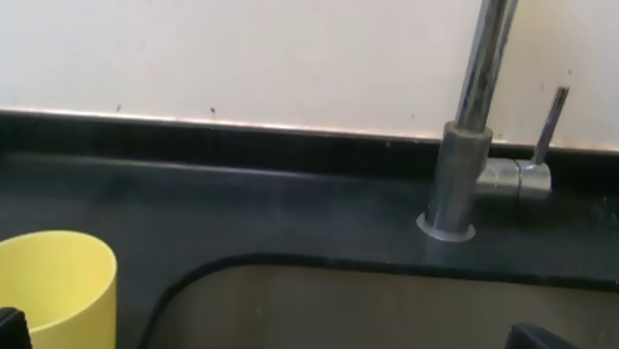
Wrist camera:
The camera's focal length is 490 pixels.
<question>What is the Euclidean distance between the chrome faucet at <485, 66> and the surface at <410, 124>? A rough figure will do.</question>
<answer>156 mm</answer>
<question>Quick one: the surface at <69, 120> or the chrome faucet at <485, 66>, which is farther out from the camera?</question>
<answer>The surface at <69, 120></answer>
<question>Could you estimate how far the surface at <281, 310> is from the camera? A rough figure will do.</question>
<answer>375 mm</answer>
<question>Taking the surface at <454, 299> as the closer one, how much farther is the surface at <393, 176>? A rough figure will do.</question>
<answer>133 mm</answer>
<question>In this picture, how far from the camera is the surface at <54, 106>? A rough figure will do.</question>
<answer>517 mm</answer>
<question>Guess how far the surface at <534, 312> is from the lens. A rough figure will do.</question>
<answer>387 mm</answer>
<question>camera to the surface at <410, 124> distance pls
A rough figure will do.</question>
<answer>519 mm</answer>
